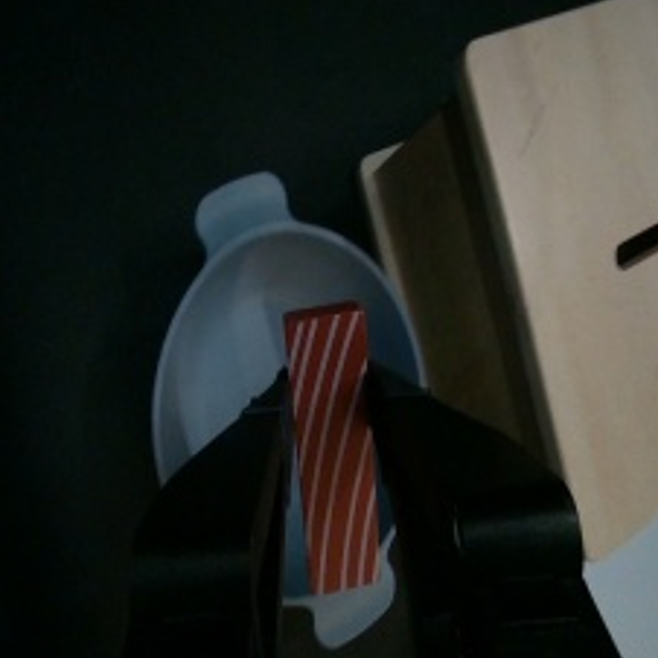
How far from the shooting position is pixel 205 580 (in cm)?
7.0

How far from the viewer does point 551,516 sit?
7.3 centimetres

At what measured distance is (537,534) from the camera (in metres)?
0.072

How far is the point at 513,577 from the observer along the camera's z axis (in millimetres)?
72

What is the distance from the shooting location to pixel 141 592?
0.227 feet

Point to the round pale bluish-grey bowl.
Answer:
[240, 336]
